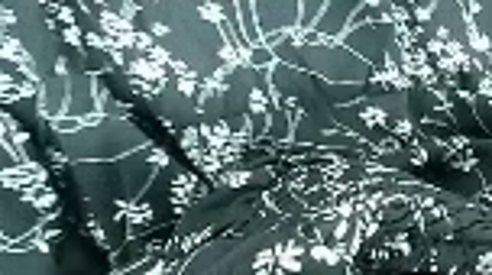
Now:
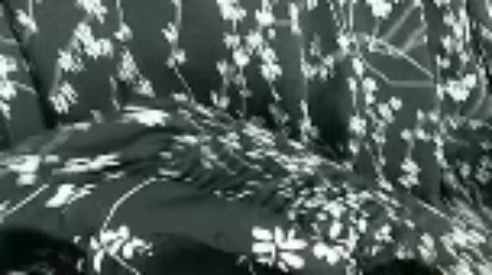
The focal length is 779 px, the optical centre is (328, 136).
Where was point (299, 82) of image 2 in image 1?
out of view
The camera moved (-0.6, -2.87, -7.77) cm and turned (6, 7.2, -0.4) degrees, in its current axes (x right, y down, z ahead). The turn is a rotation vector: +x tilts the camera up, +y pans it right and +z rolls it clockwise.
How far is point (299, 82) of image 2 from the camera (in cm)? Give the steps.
Match in image 1: out of view, so can't triangulate
Estimated depth ≈ 36.3 cm
